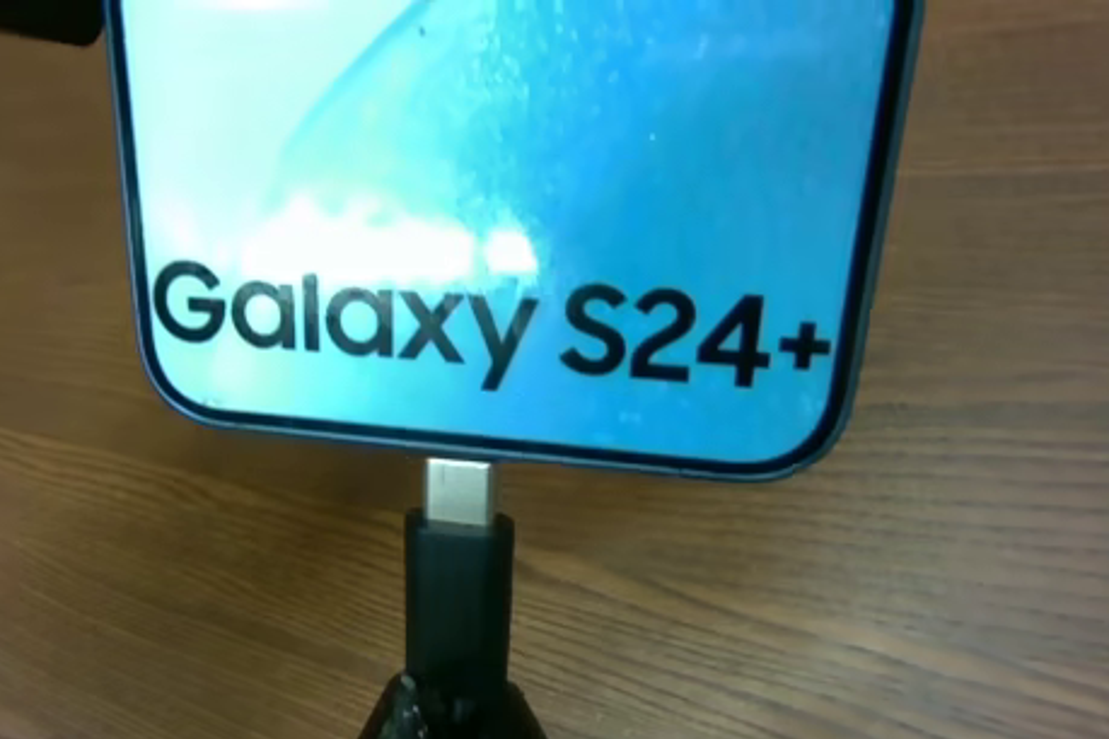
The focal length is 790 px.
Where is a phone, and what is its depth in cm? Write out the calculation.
Pixel: (508, 213)
Edge pixels: (129, 240), (880, 240)
Apparent size = 880 - 129 = 751 px
True size ~ 7.0 cm
Depth = focal length * true size / apparent size = 790 * 7.0 / 751 = 7.4 cm
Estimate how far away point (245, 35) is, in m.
0.07
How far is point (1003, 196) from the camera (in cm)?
35.0
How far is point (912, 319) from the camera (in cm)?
34.6
